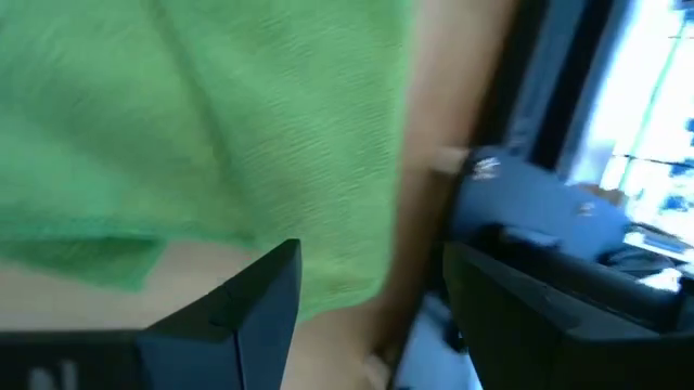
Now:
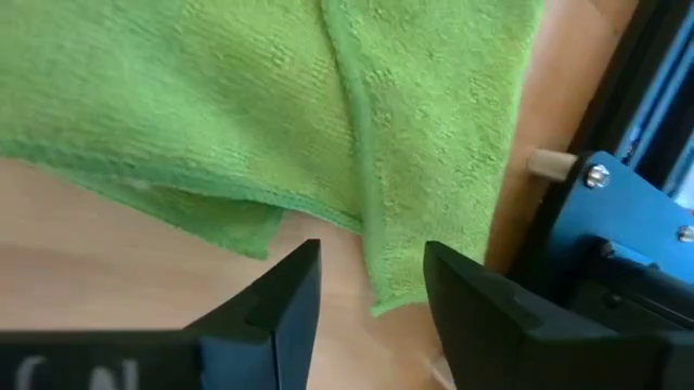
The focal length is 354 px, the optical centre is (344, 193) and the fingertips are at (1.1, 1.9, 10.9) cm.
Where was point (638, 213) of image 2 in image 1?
[534, 197]
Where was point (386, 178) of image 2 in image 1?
[267, 195]
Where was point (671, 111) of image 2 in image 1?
[554, 98]
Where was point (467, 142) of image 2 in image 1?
[349, 151]
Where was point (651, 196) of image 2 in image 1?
[542, 181]
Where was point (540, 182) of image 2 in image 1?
[444, 177]
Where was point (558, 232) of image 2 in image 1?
[459, 224]
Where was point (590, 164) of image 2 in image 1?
[479, 158]
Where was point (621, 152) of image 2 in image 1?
[508, 142]
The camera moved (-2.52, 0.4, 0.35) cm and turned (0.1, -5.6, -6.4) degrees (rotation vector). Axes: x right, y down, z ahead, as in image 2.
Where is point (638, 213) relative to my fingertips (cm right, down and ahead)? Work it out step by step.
Match in image 1: (534, 197)
Lens distortion: small
Without the rotation = (534, 197) rotated by (-0.1, 5.6, 6.4) degrees = (579, 222)
Disparity in x = 579 - 638 = -59 px
Pixels from centre = 579 - 344 = 235 px
Depth = (focal length * move right - pixels from centre * move ahead) / disparity = (354 * (-2.52) - 235 * 0.35) / (-59) = (-892.08 - 82.25) / (-59) = -974.33 / (-59) = 16.5 cm
Right of the camera: about 13.9 cm
Down from the camera: about 1.0 cm
From the fingertips = (right, down, depth) - fingertips = (13.9, 1.0, 16.5) - (1.1, 1.9, 10.9) = (12.8, -0.9, 5.6) cm
Between the fingers? no
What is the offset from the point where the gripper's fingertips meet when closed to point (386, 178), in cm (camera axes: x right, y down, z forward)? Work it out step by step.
Match in image 1: (267, 195)
Lens distortion: small
Without the rotation = (267, 195) rotated by (-0.1, 5.6, 6.4) degrees = (303, 189)
Disparity in x = 303 - 386 = -83 px
Pixels from centre = 303 - 344 = -41 px
Depth = (focal length * move right - pixels from centre * move ahead) / disparity = (354 * (-2.52) - (-41) * 0.35) / (-83) = (-892.08 - (-14.35)) / (-83) = -877.73 / (-83) = 10.6 cm
Right of the camera = (x - centre x) * depth / focal length = (386 - 344) * 10.6 / 354 = 1.3 cm
Down from the camera = (y - centre y) * depth / focal length = (178 - 193) * 10.6 / 354 = -0.4 cm
From the fingertips = (right, down, depth) - fingertips = (1.3, -0.4, 10.6) - (1.1, 1.9, 10.9) = (0.2, -2.3, -0.3) cm
Between the fingers? no
